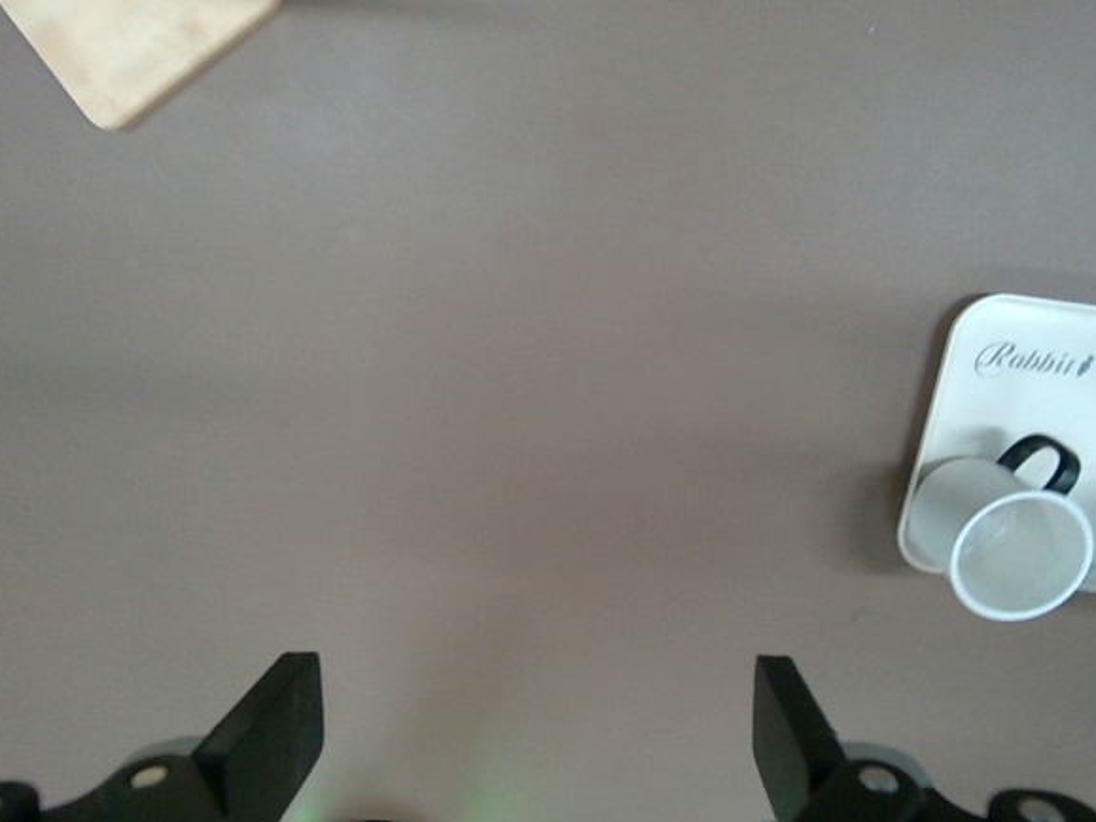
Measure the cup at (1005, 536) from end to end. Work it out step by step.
True size ≈ 11.3 cm
Endpoints: (981, 458), (1031, 615)
Size in the image = sqrt((1031 - 981)^2 + (615 - 458)^2) = 165 px
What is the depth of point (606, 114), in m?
0.51
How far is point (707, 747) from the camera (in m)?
0.64
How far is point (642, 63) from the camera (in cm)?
49.6
